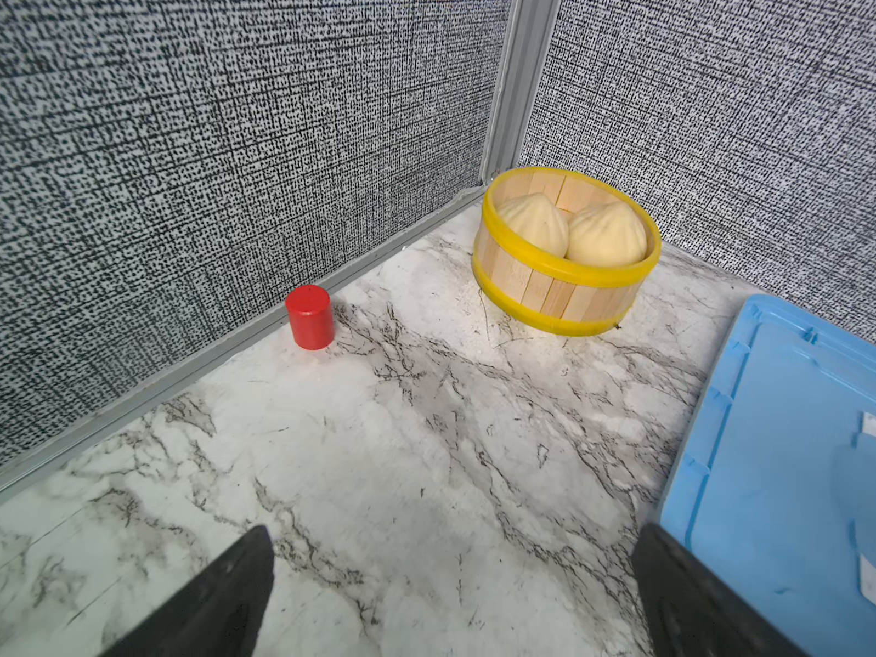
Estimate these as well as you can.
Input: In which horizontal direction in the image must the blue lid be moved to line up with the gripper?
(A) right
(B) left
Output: (B) left
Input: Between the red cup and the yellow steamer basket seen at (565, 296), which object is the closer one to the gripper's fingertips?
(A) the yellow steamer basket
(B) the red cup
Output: (B) the red cup
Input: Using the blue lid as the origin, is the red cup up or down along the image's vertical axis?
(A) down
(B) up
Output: (B) up
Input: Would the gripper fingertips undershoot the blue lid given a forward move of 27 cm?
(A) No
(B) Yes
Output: (A) No
